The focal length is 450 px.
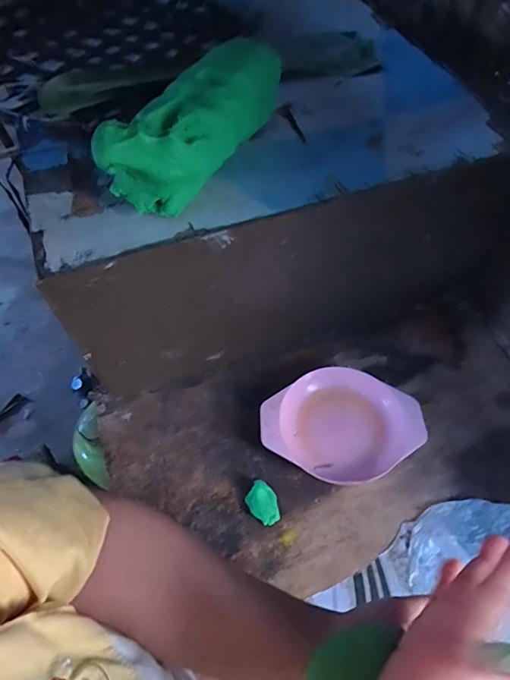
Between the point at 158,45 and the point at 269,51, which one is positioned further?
the point at 158,45

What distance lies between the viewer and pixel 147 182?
0.387 m

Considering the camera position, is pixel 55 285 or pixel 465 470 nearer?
pixel 55 285

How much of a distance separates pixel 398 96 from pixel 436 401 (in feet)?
1.228

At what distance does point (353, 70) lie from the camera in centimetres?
56.6

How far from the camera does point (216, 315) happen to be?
0.510 metres

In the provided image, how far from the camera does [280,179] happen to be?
45.1 cm

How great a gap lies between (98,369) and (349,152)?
37.1 cm

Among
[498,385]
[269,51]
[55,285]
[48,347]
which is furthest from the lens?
[48,347]

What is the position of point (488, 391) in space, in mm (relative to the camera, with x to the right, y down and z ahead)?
(300, 66, 575)

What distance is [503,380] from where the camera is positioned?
58.4 centimetres

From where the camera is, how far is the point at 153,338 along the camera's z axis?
502 millimetres

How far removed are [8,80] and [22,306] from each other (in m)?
1.216

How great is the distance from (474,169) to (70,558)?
496 mm

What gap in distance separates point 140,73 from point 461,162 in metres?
0.376

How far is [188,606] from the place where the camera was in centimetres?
27.8

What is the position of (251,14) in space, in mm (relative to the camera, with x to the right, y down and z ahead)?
(-5, -453, 621)

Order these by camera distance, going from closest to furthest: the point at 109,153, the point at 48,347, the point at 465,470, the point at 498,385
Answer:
the point at 109,153 < the point at 465,470 < the point at 498,385 < the point at 48,347

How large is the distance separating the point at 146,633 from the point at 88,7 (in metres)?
0.813

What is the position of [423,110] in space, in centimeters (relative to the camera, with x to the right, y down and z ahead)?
(19.3, -26.2, 51.0)

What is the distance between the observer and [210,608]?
28.1cm

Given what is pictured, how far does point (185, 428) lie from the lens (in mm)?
560

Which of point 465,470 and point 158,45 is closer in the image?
point 465,470
